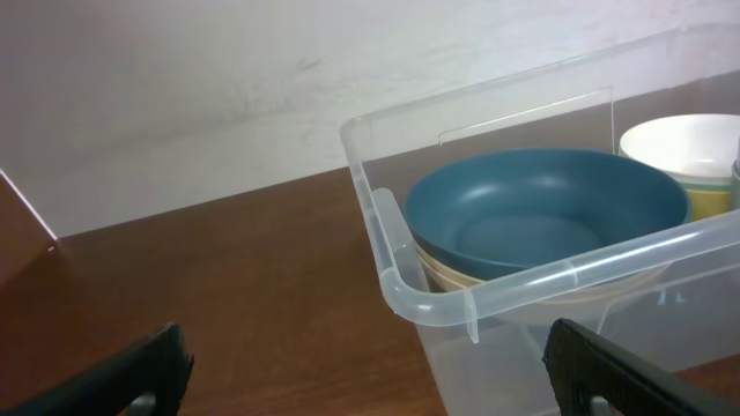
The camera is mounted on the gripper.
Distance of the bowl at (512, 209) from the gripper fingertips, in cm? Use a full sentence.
Distance from the claw tips to the bowl at (512, 209) is estimated at 30.8cm.
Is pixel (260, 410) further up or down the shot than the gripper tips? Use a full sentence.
Pixel (260, 410) is further down in the shot.
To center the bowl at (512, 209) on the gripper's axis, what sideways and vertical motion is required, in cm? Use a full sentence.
Aligning the claw with the bowl at (512, 209) in the tool frame takes 13.9cm right and 9.1cm down.
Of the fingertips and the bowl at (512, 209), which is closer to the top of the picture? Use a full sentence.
The bowl at (512, 209) is nearer the top of the picture than the fingertips.
